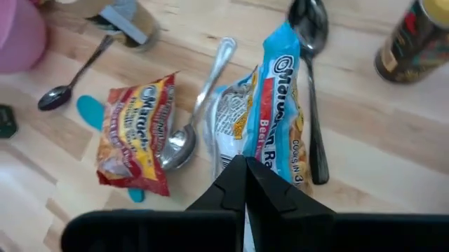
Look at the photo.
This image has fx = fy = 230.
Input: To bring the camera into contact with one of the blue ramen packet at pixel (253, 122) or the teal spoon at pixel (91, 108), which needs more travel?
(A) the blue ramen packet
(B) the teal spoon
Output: B
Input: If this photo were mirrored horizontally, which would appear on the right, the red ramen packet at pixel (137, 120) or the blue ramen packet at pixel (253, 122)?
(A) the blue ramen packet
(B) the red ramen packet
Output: B
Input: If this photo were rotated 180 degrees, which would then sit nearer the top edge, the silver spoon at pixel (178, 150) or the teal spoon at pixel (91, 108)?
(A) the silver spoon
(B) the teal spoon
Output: A
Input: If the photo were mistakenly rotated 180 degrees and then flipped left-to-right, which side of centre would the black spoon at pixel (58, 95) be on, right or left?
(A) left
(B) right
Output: A
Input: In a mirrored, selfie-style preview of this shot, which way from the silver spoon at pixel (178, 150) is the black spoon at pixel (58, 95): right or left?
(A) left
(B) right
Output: B
